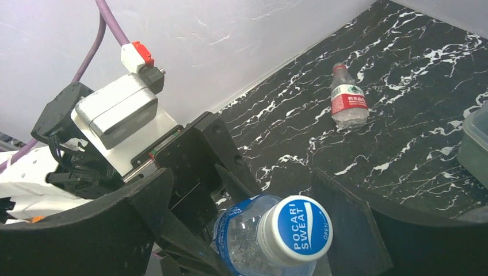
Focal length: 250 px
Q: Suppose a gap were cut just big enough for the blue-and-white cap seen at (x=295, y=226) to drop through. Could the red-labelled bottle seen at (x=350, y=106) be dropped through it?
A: no
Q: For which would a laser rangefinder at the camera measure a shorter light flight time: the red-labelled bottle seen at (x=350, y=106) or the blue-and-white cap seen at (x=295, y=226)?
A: the blue-and-white cap
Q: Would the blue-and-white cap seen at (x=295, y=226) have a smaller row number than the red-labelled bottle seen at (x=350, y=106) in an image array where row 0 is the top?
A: no
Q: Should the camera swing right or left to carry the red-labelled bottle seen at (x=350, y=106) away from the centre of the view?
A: left
